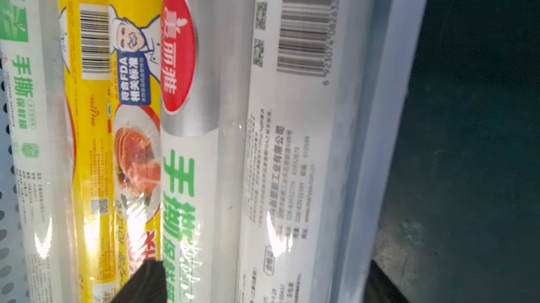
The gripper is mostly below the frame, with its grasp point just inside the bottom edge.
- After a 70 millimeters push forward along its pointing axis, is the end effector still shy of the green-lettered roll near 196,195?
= no
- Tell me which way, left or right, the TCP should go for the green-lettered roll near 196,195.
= left
